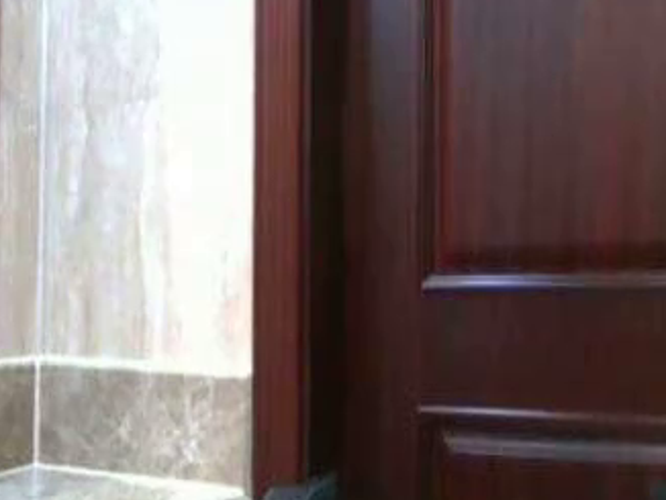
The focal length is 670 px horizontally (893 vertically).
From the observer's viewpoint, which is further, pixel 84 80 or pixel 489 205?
pixel 84 80

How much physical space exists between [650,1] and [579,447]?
0.44m

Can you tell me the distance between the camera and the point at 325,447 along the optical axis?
2.996ft

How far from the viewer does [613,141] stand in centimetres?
80.4

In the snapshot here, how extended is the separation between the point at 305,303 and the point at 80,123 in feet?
1.40

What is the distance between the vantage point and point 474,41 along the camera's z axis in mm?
903

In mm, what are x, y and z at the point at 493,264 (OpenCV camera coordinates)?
(215, 14, 875)

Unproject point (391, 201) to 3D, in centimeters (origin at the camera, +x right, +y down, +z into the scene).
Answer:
(8.4, -5.2, 94.6)

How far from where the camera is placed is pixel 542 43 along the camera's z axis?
0.86 meters

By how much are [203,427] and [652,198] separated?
0.63 meters

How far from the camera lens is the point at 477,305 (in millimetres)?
880

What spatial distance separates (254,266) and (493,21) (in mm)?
404

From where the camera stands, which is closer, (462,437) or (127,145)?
(462,437)

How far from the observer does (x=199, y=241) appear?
3.250 ft

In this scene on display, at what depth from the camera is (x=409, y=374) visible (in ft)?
3.02

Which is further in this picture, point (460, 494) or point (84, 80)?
point (84, 80)

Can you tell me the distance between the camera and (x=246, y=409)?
923mm

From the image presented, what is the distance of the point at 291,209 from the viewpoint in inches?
35.19

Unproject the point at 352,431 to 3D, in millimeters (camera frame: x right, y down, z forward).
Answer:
(30, 193, 954)

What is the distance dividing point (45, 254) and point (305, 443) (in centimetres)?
46.1

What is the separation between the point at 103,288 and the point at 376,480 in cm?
45.1
